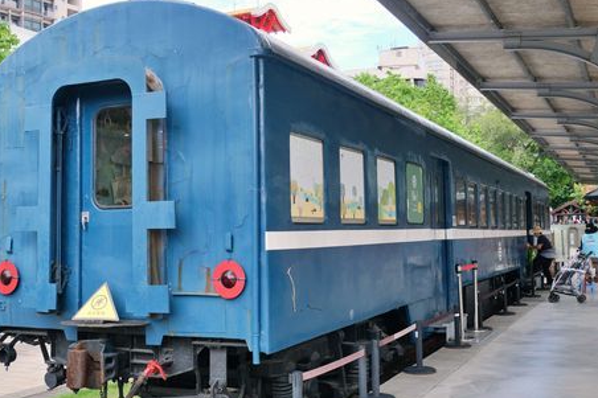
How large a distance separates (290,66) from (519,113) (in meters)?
12.5

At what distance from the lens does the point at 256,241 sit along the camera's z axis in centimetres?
510

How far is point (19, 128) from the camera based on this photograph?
19.8 ft

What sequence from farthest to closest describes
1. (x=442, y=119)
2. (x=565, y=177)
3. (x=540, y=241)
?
(x=565, y=177), (x=442, y=119), (x=540, y=241)

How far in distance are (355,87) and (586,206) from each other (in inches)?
1733

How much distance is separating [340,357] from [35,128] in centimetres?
339

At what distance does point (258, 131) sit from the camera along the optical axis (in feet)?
16.9

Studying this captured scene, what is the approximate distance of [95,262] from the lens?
5.66 meters

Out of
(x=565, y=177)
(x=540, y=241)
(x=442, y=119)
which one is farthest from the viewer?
(x=565, y=177)

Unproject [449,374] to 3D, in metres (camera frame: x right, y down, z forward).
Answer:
(1.66, 1.95, 8.18)

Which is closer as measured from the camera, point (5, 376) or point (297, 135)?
point (297, 135)

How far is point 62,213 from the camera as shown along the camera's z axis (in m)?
5.79

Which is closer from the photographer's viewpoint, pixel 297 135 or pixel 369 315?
pixel 297 135

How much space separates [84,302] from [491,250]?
920 centimetres

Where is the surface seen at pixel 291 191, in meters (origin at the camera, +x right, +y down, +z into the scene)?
(-0.05, -0.06, 5.53)

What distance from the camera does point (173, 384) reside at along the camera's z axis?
6.59 metres

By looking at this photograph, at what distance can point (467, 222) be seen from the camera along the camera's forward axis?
37.4ft

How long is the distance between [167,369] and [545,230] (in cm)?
1799

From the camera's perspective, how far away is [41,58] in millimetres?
5975

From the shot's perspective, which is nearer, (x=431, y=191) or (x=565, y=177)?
(x=431, y=191)

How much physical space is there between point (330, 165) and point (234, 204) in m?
1.30

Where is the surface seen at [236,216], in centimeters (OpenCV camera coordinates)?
(-44, 12, 520)

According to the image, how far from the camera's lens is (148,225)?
533 cm
